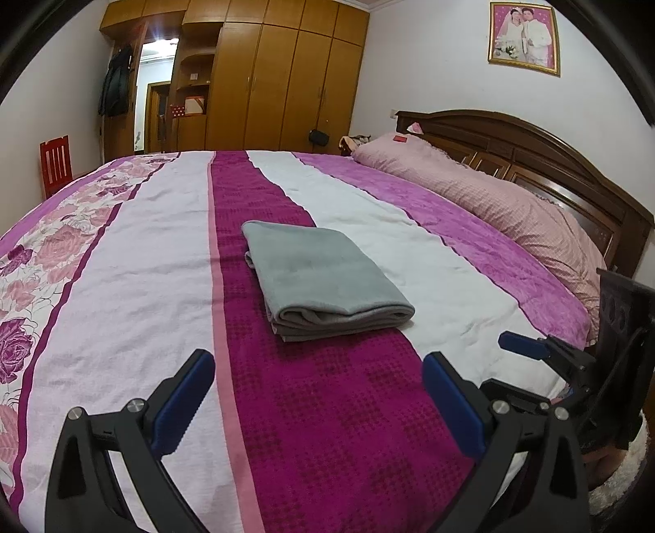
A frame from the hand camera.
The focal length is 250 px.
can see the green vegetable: No.
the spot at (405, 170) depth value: 1141 millimeters.
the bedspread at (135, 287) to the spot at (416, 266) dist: 413 millimeters.
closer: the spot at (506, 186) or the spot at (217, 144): The spot at (506, 186).
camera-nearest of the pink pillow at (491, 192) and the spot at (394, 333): The spot at (394, 333).
